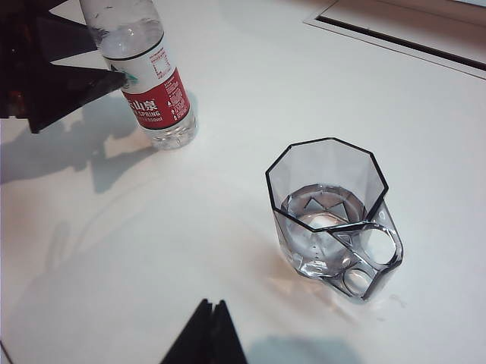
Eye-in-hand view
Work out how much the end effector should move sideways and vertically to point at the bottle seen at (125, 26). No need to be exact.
Adjust 95 mm left and 41 mm up.

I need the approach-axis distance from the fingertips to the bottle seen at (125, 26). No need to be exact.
Roughly 243 mm.

